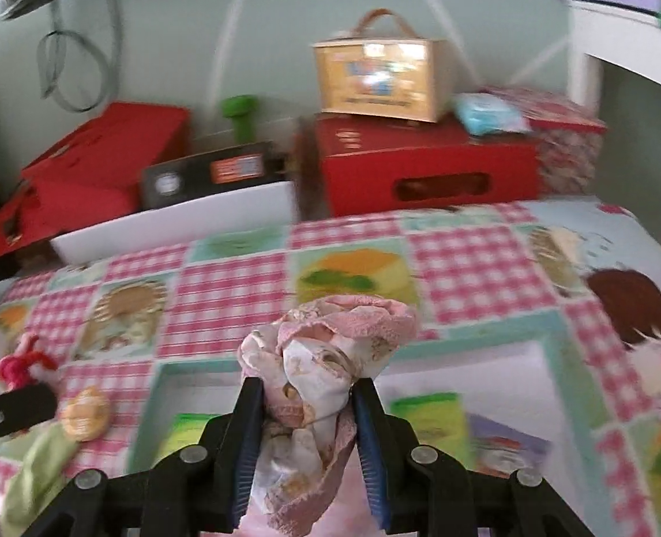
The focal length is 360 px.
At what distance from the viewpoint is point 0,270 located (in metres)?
0.546

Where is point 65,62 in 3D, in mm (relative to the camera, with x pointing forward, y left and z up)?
(508, 555, 466)

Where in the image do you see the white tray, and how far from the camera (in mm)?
(549, 349), 214 mm

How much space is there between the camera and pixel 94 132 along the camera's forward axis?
0.503 m

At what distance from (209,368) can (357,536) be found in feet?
0.510

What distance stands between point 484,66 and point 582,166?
27.5 cm

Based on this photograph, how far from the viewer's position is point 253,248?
14.95 inches

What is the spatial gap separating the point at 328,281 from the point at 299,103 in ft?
1.531

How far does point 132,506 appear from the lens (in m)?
0.054

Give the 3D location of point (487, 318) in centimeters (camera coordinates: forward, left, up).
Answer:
(27.2, -13.0, -3.9)

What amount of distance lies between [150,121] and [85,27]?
309mm

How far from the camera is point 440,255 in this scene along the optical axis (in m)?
0.337

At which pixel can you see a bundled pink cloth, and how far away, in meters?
(327,349), 0.110 meters

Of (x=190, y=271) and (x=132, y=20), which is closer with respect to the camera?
(x=190, y=271)

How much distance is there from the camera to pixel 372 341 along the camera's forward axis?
115 mm

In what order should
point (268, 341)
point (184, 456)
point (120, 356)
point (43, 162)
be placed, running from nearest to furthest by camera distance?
point (184, 456) → point (268, 341) → point (120, 356) → point (43, 162)

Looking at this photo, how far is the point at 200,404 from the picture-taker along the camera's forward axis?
0.240m

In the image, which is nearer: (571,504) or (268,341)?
(268,341)

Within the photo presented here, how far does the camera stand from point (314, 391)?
103 millimetres
